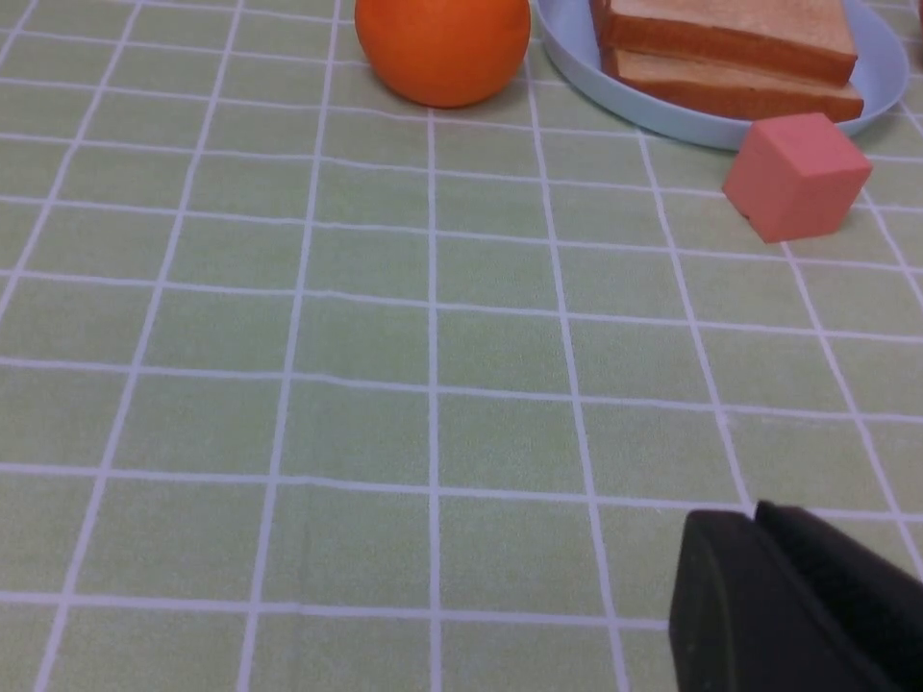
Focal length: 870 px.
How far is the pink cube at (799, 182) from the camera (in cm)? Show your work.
Actual span ~ 5.4 cm
Endpoints: (749, 131), (841, 225)
Apparent span = sqrt((841 - 749)**2 + (225 - 131)**2) = 132 px
Distance = focal length * actual span / apparent span = 870 * 5.4 / 132 = 35.6 cm
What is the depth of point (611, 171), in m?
0.369
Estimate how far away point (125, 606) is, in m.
0.218
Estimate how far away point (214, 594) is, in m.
0.223
